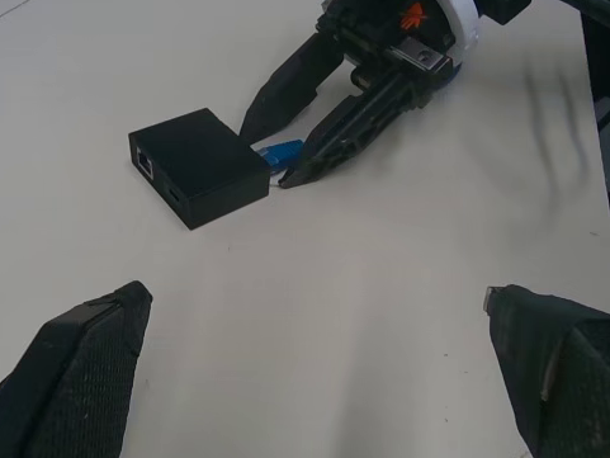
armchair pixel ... Armchair not found.
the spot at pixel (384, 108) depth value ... 23.9 cm.
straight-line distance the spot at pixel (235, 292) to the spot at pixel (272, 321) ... 2.1 cm.
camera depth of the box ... 23.0 cm.
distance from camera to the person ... No person in this image.
